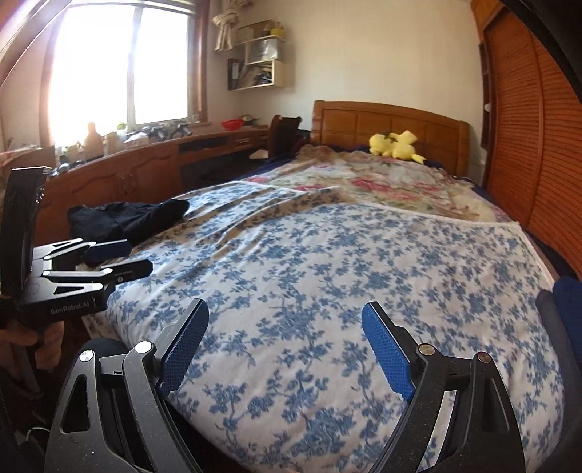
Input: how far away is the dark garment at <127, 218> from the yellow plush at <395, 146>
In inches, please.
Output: 70 inches
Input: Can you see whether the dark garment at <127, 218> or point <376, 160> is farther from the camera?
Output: point <376, 160>
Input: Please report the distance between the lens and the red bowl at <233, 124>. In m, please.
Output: 1.86 meters
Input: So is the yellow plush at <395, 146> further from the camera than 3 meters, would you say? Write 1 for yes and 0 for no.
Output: 0
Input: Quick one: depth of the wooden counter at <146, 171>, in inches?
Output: 42 inches
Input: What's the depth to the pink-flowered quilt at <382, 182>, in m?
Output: 1.13 meters
